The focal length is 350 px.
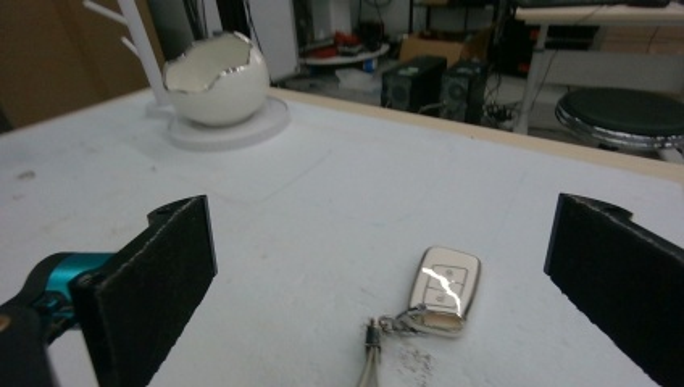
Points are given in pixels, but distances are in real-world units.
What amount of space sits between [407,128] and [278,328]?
1.030ft

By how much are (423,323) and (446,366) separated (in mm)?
25

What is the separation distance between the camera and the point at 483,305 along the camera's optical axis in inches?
8.85

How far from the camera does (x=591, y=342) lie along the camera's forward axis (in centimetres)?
19.9

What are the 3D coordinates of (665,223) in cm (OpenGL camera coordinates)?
(25.6, -2.4, -27.6)

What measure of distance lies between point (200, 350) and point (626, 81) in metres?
1.91

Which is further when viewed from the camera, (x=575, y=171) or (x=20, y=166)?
(x=20, y=166)

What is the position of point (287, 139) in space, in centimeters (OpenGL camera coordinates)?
(-6.9, 6.9, -45.2)

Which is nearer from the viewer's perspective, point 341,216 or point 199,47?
point 341,216

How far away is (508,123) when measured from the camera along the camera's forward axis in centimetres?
188.5

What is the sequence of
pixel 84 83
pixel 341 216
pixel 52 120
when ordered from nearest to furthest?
pixel 341 216
pixel 52 120
pixel 84 83

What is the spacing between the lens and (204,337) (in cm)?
21.9

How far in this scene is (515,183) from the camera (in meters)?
0.34

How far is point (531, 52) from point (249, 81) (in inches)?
105.36

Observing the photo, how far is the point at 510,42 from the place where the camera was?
8.295 ft

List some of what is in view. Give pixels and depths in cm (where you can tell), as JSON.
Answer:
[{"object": "bowl", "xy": [215, 78]}, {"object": "key fob", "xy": [442, 289], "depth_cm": 22.1}]

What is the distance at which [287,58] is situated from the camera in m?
2.59

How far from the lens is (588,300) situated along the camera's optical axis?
80mm
